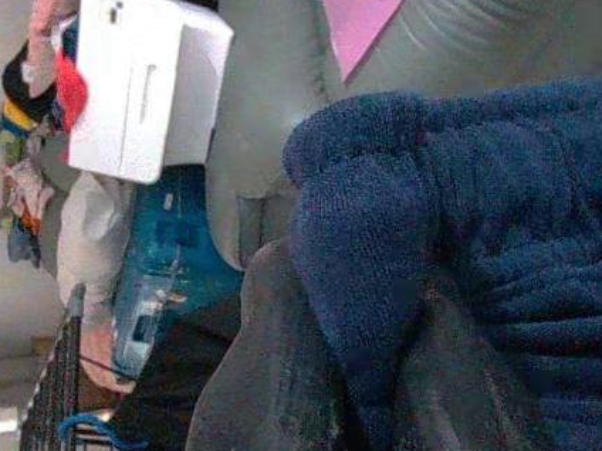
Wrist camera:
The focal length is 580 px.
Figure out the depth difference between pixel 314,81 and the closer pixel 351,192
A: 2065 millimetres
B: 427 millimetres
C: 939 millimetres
C
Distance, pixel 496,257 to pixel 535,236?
9 millimetres
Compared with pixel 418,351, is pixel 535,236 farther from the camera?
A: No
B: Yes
B
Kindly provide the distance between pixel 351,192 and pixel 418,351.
20 millimetres
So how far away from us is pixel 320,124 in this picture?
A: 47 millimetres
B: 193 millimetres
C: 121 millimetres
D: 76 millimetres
D
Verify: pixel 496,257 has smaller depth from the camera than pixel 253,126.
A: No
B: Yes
B
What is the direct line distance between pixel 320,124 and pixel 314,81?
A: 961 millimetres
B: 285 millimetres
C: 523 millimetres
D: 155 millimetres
A
